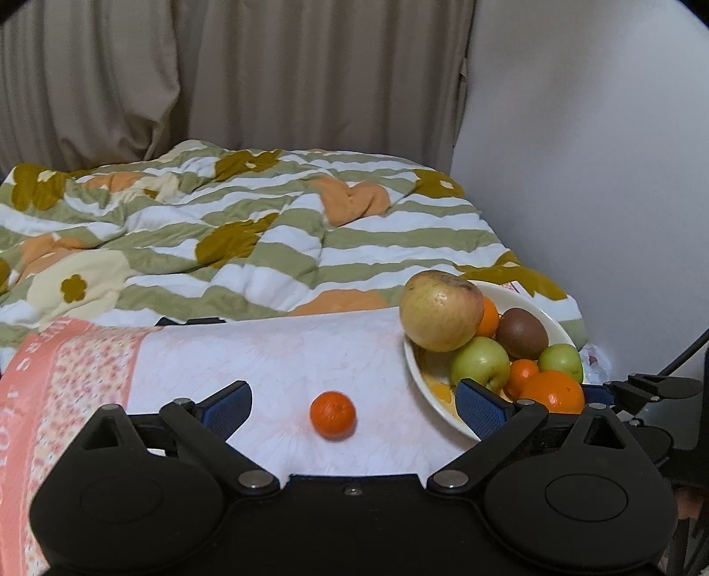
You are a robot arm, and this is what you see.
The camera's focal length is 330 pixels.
Q1. From the camera's view, which side of the large orange seen at [554, 392] faces away from the big yellowish apple seen at [441, 316], right or left, so a sideways reach there won't hit the big yellowish apple seen at [441, 316]?
A1. right

Q2. A vertical partition drawn in the image halfway between the small mandarin seen at [333, 414] and the kiwi splits the picture in two. Which part holds the kiwi: right or left?
A2. right

Q3. Ranked by vertical place in the image, with rank 1 nearest the top edge, which of the big yellowish apple seen at [441, 316] or the small mandarin seen at [333, 414] has the higher-numbered rank?
A3. the small mandarin

Q4. Does nudging the small mandarin seen at [333, 414] toward the right edge of the picture mean closing in on the kiwi sideways?
A4. yes

Q5. After rotating this photo by 360 degrees, is the large orange seen at [554, 392] to the left or right of the big yellowish apple seen at [441, 316]?
A5. right

